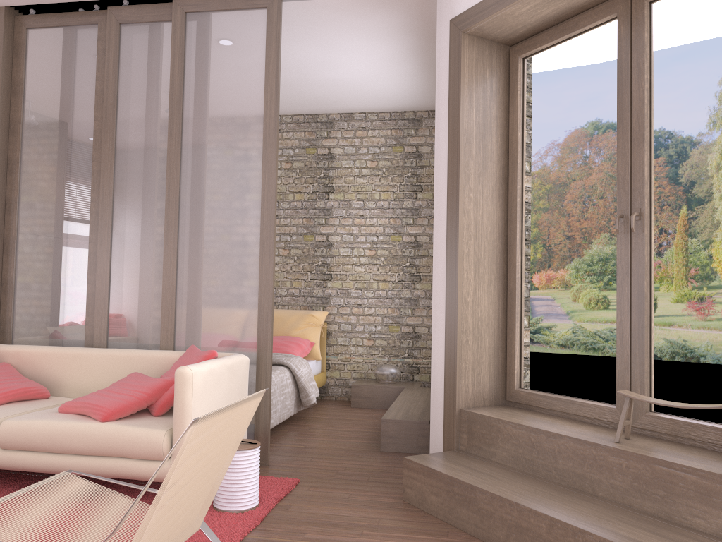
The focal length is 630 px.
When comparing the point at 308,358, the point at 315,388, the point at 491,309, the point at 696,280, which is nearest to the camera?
the point at 696,280

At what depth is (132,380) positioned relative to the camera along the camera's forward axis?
12.1 ft

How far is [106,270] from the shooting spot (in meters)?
4.47

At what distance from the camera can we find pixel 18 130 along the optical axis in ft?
15.4

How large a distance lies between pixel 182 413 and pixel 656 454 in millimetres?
2226

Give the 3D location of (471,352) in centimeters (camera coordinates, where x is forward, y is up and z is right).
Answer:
(378, -49, 67)

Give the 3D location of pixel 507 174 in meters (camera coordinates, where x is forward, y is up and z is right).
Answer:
(3.97, 0.61, 0.93)

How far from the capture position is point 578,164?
11.5 feet

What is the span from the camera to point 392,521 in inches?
124

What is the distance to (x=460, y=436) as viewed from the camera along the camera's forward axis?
12.2ft

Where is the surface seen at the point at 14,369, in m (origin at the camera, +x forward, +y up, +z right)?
(4.15, -0.65, -2.30)

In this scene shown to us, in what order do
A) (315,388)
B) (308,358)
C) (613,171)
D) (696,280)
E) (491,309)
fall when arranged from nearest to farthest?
(696,280) → (613,171) → (491,309) → (315,388) → (308,358)

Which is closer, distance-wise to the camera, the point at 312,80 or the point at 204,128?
the point at 204,128

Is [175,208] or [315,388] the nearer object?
[175,208]

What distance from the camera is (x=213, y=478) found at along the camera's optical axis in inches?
90.7

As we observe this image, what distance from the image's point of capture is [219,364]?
355 cm

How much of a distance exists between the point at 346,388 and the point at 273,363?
5.11ft

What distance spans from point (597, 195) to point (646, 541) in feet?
5.82

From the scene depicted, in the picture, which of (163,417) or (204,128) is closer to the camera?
(163,417)

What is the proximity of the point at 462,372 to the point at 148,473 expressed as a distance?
183 cm

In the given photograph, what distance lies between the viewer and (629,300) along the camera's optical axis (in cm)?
316

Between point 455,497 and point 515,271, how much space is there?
4.71 feet

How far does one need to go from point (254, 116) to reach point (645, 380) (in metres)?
2.93
